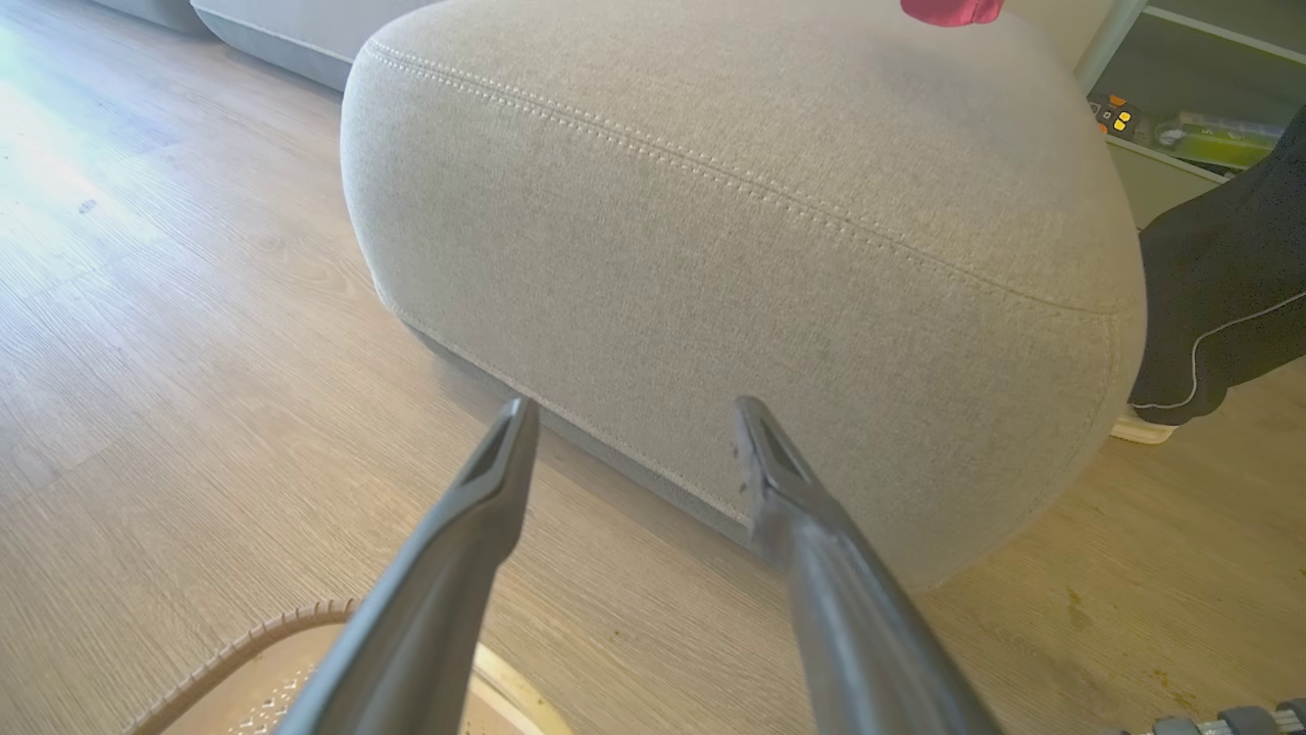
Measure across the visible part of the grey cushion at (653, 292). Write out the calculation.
Real size: about 54.1 cm
Endpoints: (380, 292), (1143, 292)
Size in pixels = 1143 - 380 = 763 px
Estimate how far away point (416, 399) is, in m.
0.549
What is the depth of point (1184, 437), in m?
0.697
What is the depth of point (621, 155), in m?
0.279
